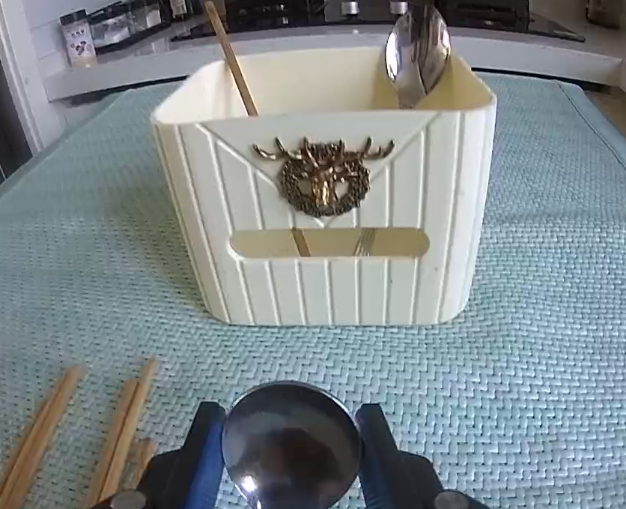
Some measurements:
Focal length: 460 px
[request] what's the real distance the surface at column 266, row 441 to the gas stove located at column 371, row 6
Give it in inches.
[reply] 34.6 inches
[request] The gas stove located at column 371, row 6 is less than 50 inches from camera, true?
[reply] yes
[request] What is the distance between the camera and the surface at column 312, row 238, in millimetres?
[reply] 220 millimetres
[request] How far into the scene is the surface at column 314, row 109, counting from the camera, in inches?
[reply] 11.6 inches
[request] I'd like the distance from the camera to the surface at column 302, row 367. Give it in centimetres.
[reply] 23.2 centimetres
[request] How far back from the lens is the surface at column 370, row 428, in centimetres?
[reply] 10.4 centimetres
